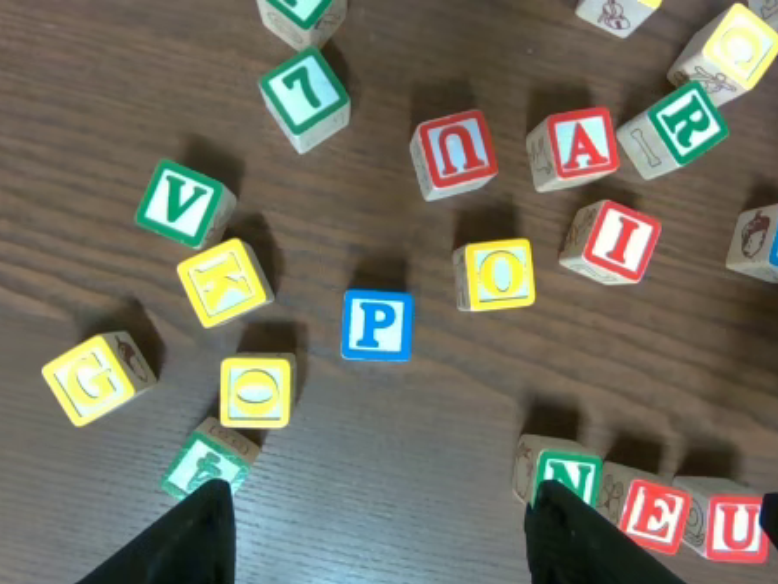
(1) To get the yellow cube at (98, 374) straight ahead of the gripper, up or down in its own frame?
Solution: Down
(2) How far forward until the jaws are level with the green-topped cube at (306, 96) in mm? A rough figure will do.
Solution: 187 mm
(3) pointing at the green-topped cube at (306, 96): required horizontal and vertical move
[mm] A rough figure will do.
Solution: Left by 30 mm, then up by 49 mm
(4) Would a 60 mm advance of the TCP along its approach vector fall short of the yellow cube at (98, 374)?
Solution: Yes
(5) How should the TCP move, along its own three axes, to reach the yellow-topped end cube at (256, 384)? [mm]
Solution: Left by 51 mm, then down by 62 mm, then forward by 134 mm
